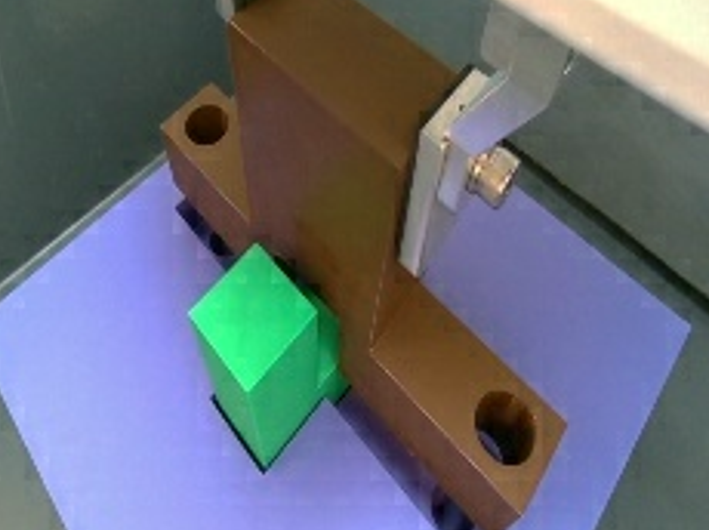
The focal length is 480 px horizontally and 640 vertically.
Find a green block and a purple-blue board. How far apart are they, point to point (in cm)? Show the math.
Green block: at (260, 334), depth ~ 15.2 cm
Purple-blue board: at (94, 358), depth ~ 20.8 cm
Offset in the image plane ~ 8.0 cm
Depth offset = 20.8 - 15.2 = 5.6 cm
Straight-line distance = sqrt(offset in the image plane**2 + depth offset**2) = sqrt(8.0**2 + 5.6**2) = 9.8 cm
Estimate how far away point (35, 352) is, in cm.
20.9
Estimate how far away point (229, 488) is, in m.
0.184
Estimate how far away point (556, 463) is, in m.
0.186
